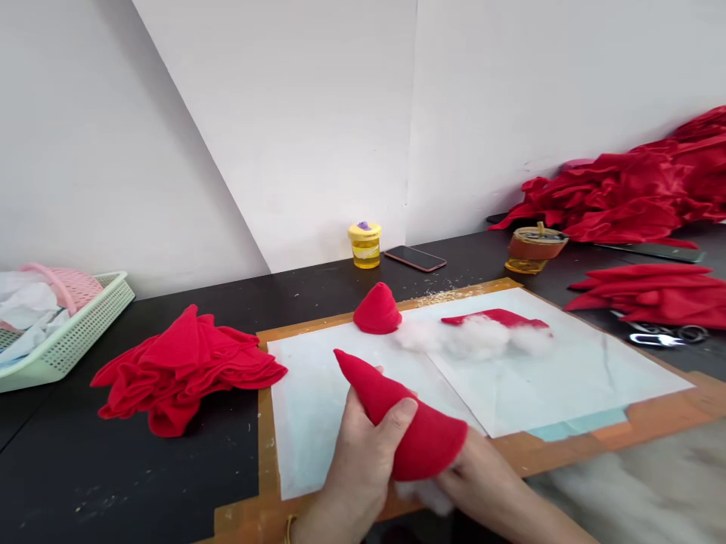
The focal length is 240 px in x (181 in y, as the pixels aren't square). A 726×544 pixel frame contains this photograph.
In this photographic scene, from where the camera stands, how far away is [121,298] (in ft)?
1.71

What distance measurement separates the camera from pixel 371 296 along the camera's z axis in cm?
40.1

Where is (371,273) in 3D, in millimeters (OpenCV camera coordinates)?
(20, 6, 655)

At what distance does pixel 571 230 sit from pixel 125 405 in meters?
0.99

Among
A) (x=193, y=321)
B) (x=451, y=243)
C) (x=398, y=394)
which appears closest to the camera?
(x=398, y=394)

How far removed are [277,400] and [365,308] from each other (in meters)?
0.23

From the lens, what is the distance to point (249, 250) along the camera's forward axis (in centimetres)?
61.0

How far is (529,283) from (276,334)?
21.97 inches

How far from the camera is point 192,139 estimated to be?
400 millimetres

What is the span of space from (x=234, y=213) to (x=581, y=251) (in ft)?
2.87

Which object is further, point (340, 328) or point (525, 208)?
point (525, 208)

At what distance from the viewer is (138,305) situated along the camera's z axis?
57.8 cm

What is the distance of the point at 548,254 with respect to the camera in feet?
1.88

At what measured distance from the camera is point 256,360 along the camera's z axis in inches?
14.06

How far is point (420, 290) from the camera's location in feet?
1.86

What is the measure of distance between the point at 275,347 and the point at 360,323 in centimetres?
17.1

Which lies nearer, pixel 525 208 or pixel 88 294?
pixel 88 294

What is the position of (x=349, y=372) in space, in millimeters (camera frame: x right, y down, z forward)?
(-16, 154, 278)

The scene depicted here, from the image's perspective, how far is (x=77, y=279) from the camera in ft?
1.42

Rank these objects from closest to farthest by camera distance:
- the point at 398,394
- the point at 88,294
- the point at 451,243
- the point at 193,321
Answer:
1. the point at 398,394
2. the point at 193,321
3. the point at 88,294
4. the point at 451,243

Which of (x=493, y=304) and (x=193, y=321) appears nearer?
(x=193, y=321)

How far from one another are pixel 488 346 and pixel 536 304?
20.0cm

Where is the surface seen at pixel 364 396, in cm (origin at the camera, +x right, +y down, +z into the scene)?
(0.0, 17.9, 26.2)
